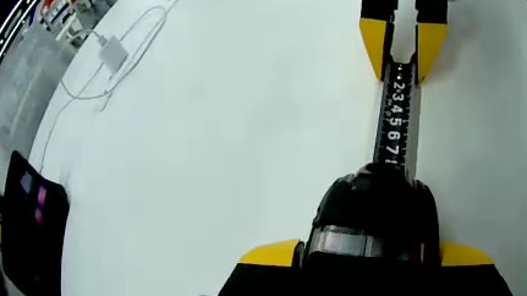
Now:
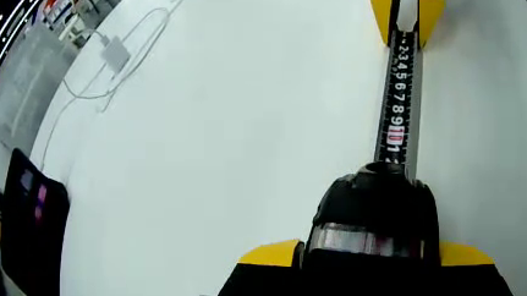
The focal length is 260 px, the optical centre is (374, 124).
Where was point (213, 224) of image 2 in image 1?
[212, 225]
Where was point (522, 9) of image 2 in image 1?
[523, 10]
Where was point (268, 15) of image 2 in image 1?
[265, 14]
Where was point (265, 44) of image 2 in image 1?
[263, 43]
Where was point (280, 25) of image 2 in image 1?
[278, 23]
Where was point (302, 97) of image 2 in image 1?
[300, 97]
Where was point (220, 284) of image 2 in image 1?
[220, 284]
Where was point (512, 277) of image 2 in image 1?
[512, 277]
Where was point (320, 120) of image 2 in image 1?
[319, 120]
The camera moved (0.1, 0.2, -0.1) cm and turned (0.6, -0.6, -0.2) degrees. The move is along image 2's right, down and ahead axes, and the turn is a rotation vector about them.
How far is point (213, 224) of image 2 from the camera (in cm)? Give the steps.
Same point in image 1: (212, 225)
Lens distortion: too large to triangulate
Estimated depth ≈ 15.9 cm
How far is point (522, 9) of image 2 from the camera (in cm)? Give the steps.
Same point in image 1: (523, 10)
Lens distortion: too large to triangulate
Estimated depth ≈ 27.2 cm
